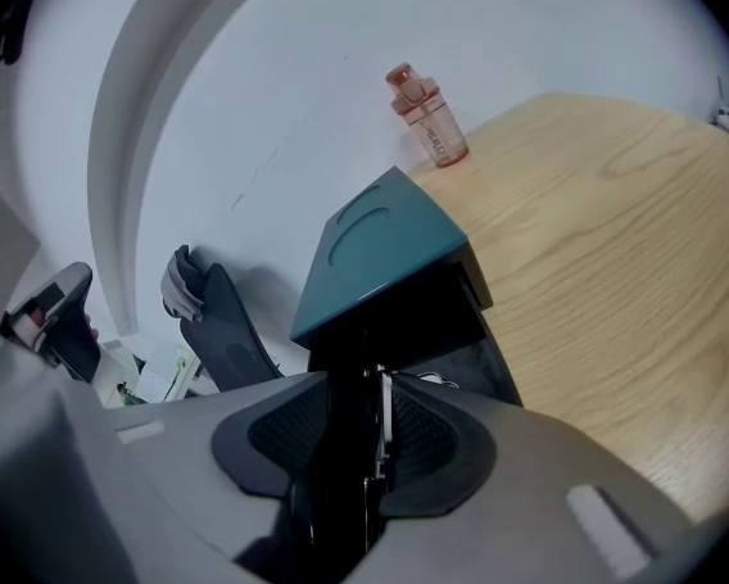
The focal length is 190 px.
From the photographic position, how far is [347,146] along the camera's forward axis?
38.7 centimetres

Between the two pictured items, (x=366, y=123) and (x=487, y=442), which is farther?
(x=366, y=123)

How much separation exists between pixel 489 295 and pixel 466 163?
27.8cm

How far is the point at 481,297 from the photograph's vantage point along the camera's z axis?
0.406ft

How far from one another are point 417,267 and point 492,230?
0.121m

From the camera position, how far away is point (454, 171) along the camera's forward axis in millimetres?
282

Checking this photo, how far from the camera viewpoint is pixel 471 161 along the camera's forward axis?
0.873 feet

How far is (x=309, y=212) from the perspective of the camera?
50.6 centimetres

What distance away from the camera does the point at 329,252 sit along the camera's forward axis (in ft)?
0.718

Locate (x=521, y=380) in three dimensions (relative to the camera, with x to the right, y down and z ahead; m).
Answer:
(0.093, 0.053, 0.092)

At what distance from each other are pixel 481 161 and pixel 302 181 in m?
0.409

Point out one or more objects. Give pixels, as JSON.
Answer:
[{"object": "container", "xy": [470, 335]}]

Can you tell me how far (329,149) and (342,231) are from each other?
0.310 meters

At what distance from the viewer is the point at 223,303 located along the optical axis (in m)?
0.540

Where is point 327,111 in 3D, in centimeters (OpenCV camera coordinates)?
(-7.9, -40.0, 32.9)

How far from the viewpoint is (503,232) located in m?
0.156

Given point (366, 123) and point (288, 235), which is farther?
point (288, 235)

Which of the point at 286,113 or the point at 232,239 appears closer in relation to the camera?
the point at 286,113
